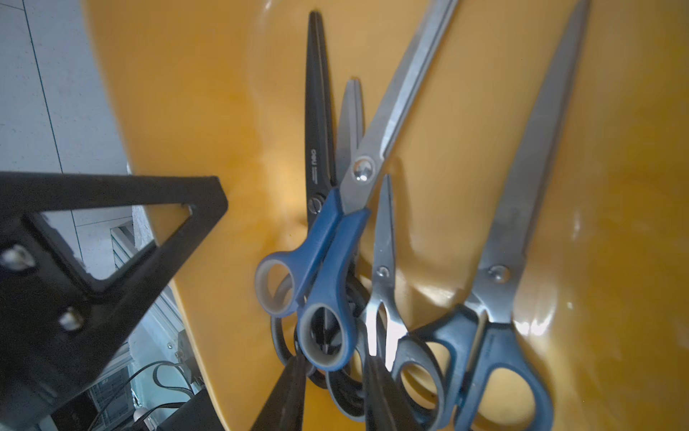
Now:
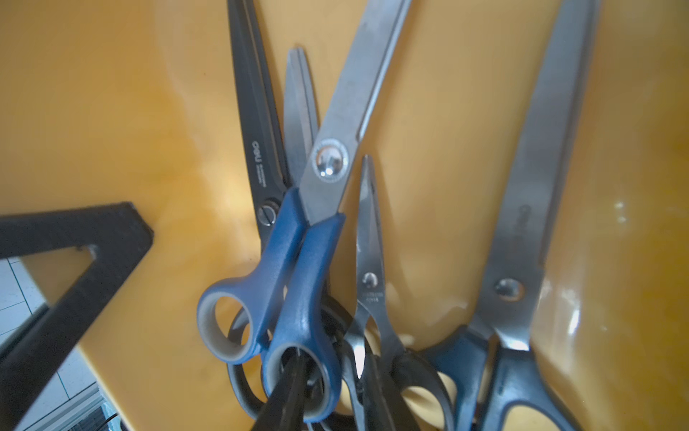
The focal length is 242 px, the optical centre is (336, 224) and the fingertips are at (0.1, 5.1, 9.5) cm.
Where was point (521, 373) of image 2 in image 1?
[503, 341]
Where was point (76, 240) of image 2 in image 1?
[184, 199]
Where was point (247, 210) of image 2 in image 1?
[296, 197]
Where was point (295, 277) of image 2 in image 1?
[329, 255]
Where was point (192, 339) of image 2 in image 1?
[243, 290]
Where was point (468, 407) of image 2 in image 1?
[460, 370]
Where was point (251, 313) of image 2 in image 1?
[294, 278]
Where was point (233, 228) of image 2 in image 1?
[279, 207]
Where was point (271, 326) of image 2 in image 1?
[307, 291]
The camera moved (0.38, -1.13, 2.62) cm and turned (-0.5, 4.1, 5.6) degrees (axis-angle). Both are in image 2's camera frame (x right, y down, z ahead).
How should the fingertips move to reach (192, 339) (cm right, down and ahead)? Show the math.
Same point in image 1: (243, 290)
Lens distortion: small
With the camera's turn undone = (243, 290) rotated by (0.5, -4.1, -5.6) degrees = (230, 300)
Shift in y = 300 - 339 = -39 px
Pixels from centre = 300 - 224 = 76 px
Depth = (focal length * move down - pixels from centre * move ahead) / shift = (242 * (-1.13) - 76 * 2.62) / (-39) = (-273.46 - 199.12) / (-39) = -472.58 / (-39) = 12.1 cm
Right of the camera ~ -7.2 cm
Down from the camera ~ 5.4 cm
From the fingertips = (right, down, depth) - fingertips = (-7.2, 5.4, 12.1) - (0.1, 5.1, 9.5) = (-7.3, 0.3, 2.6) cm
Is that point where the fingertips would close? no
